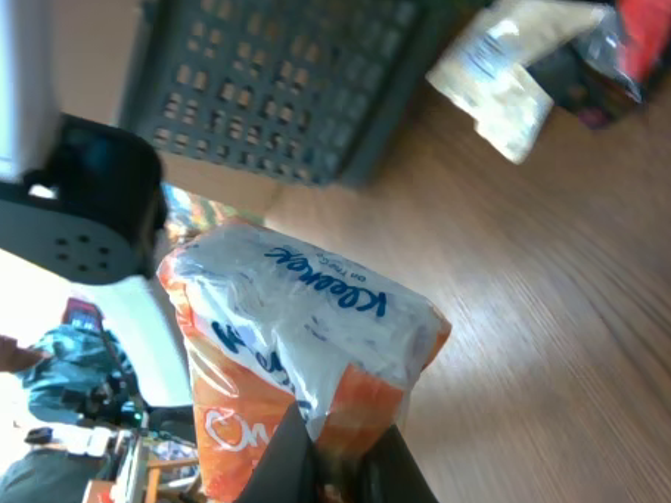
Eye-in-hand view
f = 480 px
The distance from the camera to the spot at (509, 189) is 13 in.
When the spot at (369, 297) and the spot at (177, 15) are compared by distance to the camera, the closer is the spot at (369, 297).
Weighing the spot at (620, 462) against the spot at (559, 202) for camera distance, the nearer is the spot at (620, 462).
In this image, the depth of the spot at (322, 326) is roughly 3 in.
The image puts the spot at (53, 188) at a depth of 11 in.
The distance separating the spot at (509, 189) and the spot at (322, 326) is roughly 11 in.
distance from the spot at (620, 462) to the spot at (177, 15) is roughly 19 in
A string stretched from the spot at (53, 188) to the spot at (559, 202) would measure 12 in.
